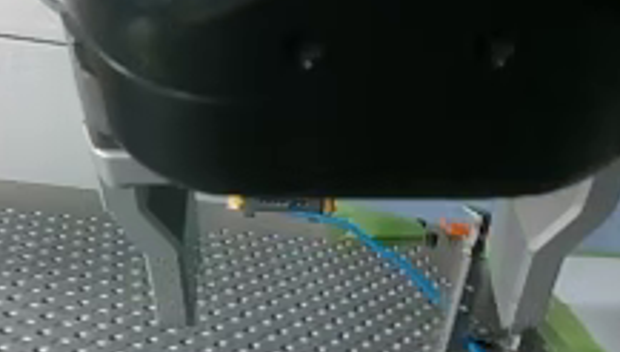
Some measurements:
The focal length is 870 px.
the point at (275, 296) z-depth (cm): 57.5
estimated depth of the point at (47, 196) (cm): 67.3
spatial distance the point at (275, 296) to the point at (81, 221) (cm): 16.6
Distance (the point at (90, 267), the point at (384, 313)) (cm): 19.8
the point at (90, 267) depth estimate (cm): 56.6
the point at (81, 221) depth (cm): 63.8
viewer distance to the point at (35, 12) (cm): 109.2
Euclidean distance the point at (47, 196) to the point at (35, 12) (cm): 49.1
